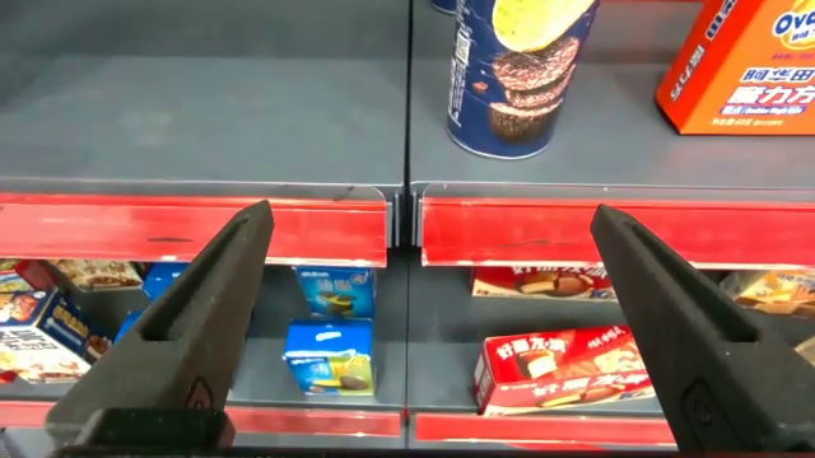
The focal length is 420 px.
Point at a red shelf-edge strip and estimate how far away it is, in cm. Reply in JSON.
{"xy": [261, 420], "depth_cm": 53.4}
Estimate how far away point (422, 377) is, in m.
0.552
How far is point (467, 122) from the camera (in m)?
0.237
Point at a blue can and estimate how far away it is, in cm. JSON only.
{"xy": [522, 37], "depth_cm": 19.0}
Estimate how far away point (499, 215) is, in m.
0.231
